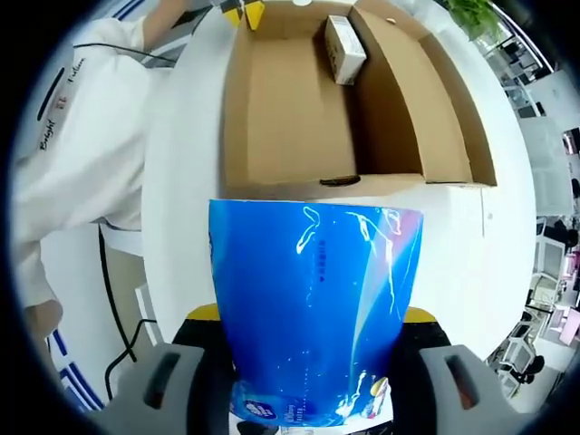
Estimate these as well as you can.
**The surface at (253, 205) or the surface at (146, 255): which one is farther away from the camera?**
surface at (146, 255)

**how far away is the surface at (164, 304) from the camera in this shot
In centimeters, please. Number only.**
19

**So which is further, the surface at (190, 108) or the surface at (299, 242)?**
surface at (190, 108)

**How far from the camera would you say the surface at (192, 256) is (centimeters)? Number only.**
20

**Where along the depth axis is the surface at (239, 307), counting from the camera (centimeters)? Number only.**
7

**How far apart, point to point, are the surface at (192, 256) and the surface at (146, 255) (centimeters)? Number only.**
8

